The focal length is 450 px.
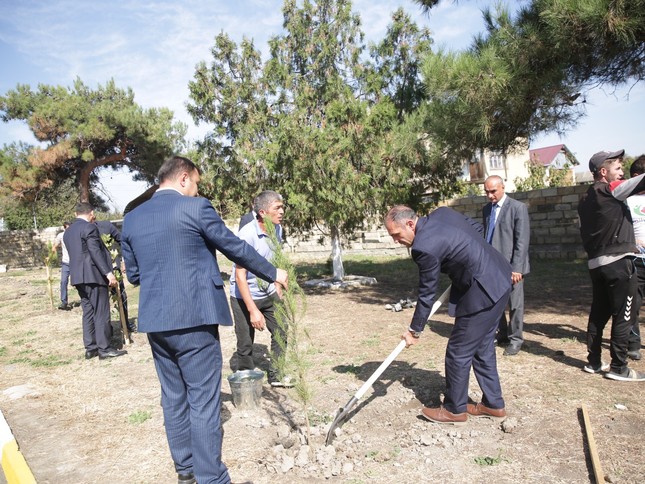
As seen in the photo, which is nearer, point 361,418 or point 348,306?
point 361,418

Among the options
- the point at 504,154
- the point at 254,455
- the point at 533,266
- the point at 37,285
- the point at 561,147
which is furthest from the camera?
the point at 561,147

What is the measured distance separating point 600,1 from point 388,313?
17.3 ft

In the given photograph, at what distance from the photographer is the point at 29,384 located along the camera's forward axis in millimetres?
5427

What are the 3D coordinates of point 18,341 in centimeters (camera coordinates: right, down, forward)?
(-523, 171, 775)

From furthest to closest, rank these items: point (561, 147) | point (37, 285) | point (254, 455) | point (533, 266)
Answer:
point (561, 147) > point (37, 285) > point (533, 266) > point (254, 455)

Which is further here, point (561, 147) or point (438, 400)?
point (561, 147)

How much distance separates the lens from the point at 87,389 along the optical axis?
5.11m

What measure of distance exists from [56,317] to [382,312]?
23.2 feet

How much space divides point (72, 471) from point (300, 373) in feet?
6.14

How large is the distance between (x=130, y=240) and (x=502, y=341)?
14.9 ft

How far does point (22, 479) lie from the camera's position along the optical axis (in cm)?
315

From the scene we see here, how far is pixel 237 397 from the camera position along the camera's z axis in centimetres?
411

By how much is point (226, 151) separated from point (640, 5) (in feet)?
32.5

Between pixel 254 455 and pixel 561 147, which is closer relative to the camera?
pixel 254 455

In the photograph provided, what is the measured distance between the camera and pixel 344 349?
5.94 m

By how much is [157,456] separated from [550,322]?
542 cm

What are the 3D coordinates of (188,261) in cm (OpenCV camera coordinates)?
(-78, 11, 259)

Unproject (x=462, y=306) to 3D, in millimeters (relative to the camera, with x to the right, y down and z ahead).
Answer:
(1086, 496, 3459)

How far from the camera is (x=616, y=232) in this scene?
400 cm

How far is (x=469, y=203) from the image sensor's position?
549 inches

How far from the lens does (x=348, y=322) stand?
7.47m

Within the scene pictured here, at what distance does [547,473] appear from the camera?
2840 mm
